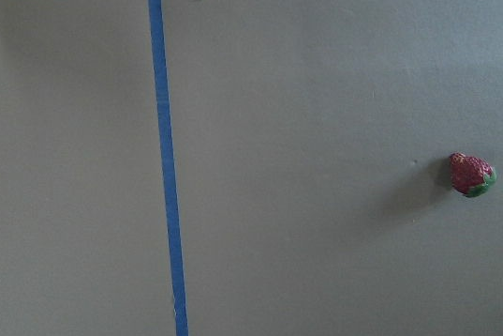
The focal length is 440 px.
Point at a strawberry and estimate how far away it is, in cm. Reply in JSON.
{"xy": [472, 175], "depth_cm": 34.5}
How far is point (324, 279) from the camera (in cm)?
36.6
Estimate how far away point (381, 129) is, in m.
0.36
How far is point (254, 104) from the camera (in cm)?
35.0
